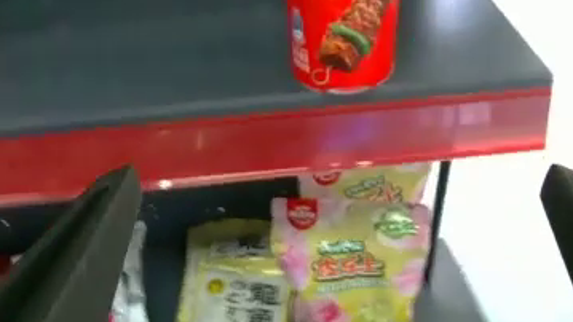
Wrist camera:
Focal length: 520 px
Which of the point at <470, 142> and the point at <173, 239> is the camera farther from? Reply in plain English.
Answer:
The point at <173, 239>, I'd say.
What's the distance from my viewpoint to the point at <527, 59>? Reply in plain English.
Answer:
Maybe 33.7cm.
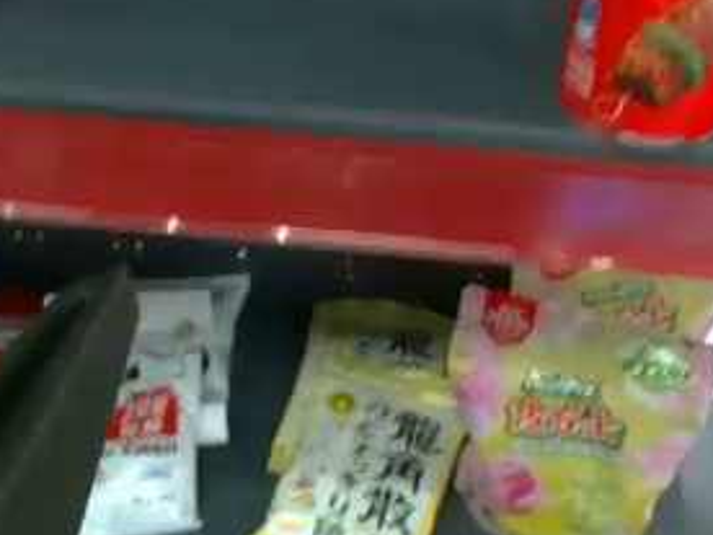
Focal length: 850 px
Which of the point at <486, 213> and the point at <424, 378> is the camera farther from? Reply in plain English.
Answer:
The point at <424, 378>, I'd say.
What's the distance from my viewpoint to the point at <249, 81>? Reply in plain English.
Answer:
Maybe 33.3cm.
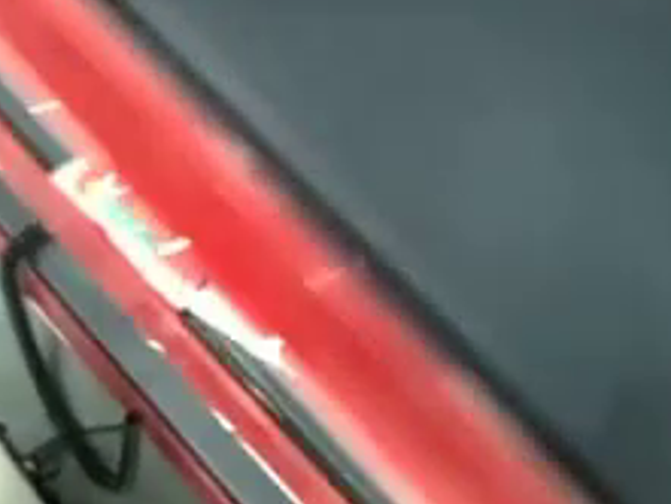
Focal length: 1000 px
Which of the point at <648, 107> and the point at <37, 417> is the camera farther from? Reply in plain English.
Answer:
The point at <37, 417>, I'd say.
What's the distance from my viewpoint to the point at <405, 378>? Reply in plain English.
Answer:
Maybe 21.6cm.
